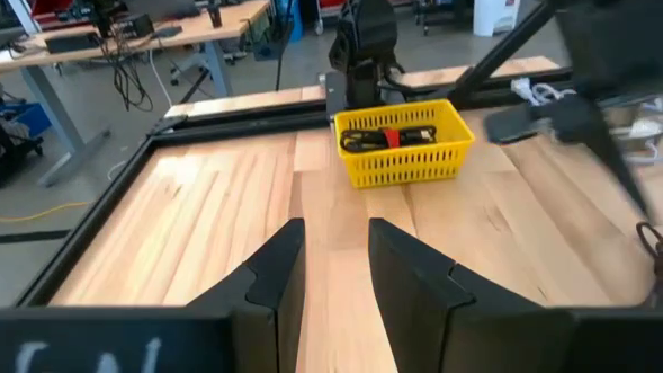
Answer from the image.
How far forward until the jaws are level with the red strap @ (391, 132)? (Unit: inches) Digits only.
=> 13.2
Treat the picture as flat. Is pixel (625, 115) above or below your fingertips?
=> above
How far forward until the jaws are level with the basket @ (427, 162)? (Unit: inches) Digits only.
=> 12.0
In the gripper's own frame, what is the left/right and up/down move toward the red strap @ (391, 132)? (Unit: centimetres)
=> right 9.1; down 4.8
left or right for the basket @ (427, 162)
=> right
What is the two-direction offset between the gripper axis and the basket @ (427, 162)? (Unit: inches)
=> right 5.1; down 3.0
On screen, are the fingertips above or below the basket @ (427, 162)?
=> below
